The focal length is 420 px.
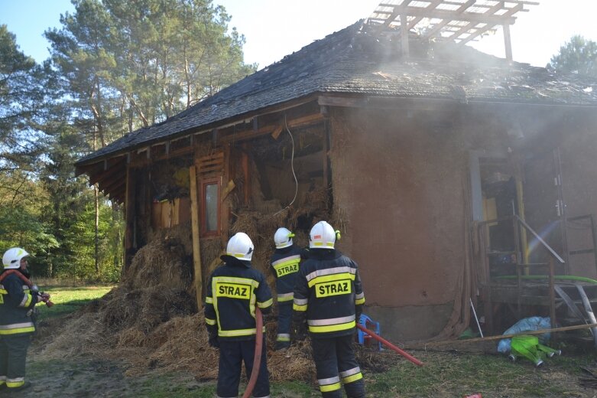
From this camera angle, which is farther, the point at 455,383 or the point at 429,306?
the point at 429,306

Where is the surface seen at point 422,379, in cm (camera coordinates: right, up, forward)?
(151, -219, 518)

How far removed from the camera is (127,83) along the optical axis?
23.6 metres

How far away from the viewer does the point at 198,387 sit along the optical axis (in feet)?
17.0

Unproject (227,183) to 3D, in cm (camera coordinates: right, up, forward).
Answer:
(-146, 32, 870)

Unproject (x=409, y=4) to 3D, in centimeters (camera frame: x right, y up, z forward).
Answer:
(258, 452, 987)

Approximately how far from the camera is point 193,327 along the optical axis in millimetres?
7074

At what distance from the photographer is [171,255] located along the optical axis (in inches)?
368

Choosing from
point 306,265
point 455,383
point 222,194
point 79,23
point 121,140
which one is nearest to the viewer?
point 306,265

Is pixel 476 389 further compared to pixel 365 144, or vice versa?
pixel 365 144

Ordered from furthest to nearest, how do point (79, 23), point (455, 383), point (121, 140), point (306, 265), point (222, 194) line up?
point (79, 23)
point (121, 140)
point (222, 194)
point (455, 383)
point (306, 265)

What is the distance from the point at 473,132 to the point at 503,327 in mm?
3523

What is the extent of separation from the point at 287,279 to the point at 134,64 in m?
24.1

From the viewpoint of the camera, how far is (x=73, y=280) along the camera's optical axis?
2719 cm

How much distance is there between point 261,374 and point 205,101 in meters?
10.0

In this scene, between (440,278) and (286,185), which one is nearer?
(440,278)

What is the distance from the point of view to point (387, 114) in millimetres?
7578

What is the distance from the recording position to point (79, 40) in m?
25.2

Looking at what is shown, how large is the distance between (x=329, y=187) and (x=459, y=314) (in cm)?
308

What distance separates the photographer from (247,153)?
8875 millimetres

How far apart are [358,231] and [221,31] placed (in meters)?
22.1

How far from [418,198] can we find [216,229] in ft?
13.8

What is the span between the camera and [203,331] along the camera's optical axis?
274 inches
